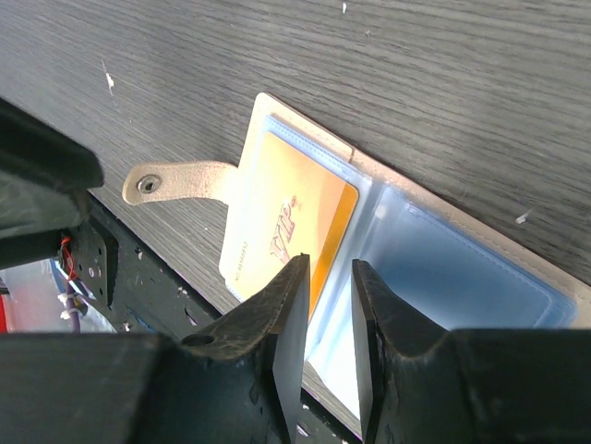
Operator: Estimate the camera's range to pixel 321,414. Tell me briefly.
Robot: The z-distance from the camera to pixel 321,414 is 200 mm.
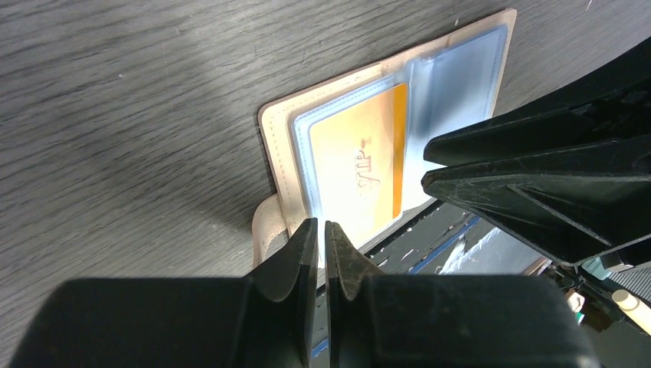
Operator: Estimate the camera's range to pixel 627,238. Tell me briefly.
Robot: The z-distance from the camera to pixel 627,238 is 132 mm.
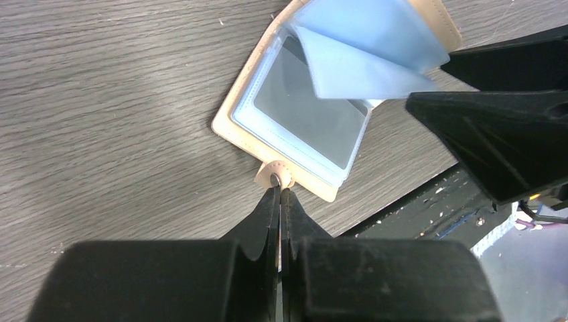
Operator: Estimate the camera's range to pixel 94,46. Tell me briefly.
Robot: The z-distance from the camera to pixel 94,46 is 141 mm.
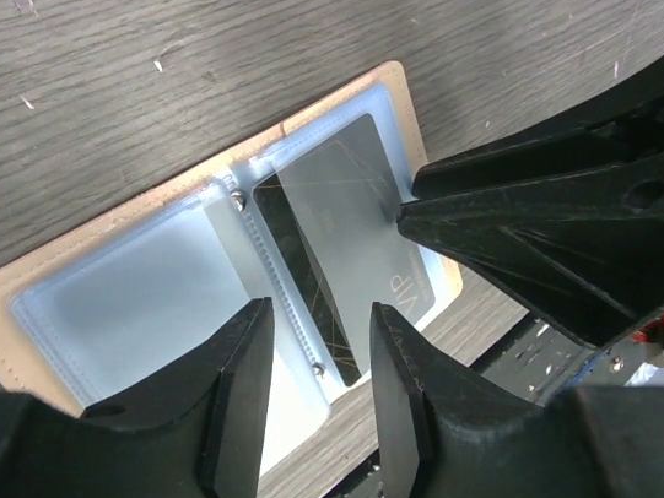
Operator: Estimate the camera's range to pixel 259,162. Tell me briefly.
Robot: The z-distance from the camera to pixel 259,162 is 166 mm.
